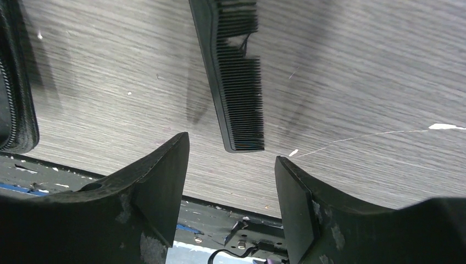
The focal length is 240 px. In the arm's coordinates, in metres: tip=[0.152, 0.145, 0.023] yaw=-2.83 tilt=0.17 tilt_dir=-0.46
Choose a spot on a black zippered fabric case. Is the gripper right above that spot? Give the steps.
Black zippered fabric case: at (18, 121)
Spot straight below the gripper: (232, 141)
Gap right in the image ≈ -0.114 m
Gap up in the image ≈ 0.030 m
Image right, in the arm's axes = (cos(yaw), sin(yaw)) = (cos(-2.83), sin(-2.83)) = (-0.952, -0.307)
Image up, in the arm's axes = (-sin(yaw), cos(yaw)) = (0.307, -0.952)
Move = gap right × image right + gap up × image up = -0.114 × (-0.952, -0.307) + 0.030 × (0.307, -0.952) = (0.118, 0.006) m
Goal = tip + move = (0.152, 0.145) + (0.118, 0.006) = (0.270, 0.151) m
Distance to move = √(0.118² + 0.006²) = 0.118 m
Lined up (within 0.02 m)? 0.118 ≥ 0.02, so no
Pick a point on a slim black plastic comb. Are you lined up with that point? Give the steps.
Slim black plastic comb: at (225, 17)
Spot straight below the gripper: (232, 141)
Gap right in the image ≈ -0.002 m
Gap up in the image ≈ 0.081 m
Image right, in the arm's axes = (cos(yaw), sin(yaw)) = (cos(-2.83), sin(-2.83)) = (-0.952, -0.307)
Image up, in the arm's axes = (-sin(yaw), cos(yaw)) = (0.307, -0.952)
Move = gap right × image right + gap up × image up = -0.002 × (-0.952, -0.307) + 0.081 × (0.307, -0.952) = (0.027, -0.076) m
Goal = tip + move = (0.152, 0.145) + (0.027, -0.076) = (0.179, 0.069) m
Distance to move = √(0.027² + (-0.076)²) = 0.081 m
Lined up (within 0.02 m)? 0.081 ≥ 0.02, so no
